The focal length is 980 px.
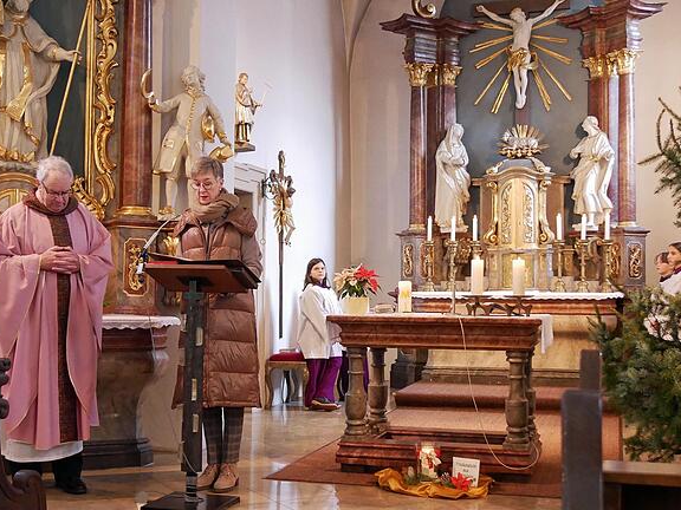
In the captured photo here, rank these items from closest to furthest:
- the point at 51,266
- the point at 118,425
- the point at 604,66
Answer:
the point at 51,266, the point at 118,425, the point at 604,66

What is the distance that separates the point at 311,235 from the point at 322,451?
6.13m

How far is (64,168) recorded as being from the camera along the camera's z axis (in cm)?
534

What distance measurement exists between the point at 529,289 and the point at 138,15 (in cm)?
697

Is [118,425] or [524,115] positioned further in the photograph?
[524,115]

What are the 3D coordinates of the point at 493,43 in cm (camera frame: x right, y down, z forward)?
(217, -301, 1392)

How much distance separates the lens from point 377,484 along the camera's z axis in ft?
18.9

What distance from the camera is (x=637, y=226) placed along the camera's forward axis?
42.4 ft

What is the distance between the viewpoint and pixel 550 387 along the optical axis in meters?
10.0

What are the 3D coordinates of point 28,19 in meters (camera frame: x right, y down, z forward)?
(-2.15, -1.63, 6.84)

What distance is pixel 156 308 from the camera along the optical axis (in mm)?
6965

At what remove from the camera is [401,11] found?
583 inches

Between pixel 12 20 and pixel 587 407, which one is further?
pixel 12 20

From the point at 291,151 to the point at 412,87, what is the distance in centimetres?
246

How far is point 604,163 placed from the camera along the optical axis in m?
12.7

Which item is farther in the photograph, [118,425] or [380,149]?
[380,149]

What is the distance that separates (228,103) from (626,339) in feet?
16.0

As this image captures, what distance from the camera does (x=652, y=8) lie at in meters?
12.8

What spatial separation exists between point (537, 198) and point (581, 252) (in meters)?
0.92

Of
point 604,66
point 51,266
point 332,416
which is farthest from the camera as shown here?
point 604,66

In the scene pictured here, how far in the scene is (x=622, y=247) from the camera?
12592 mm

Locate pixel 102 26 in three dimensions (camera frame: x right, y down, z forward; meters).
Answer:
(-1.73, -1.66, 7.18)

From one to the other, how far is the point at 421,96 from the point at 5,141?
7994 mm
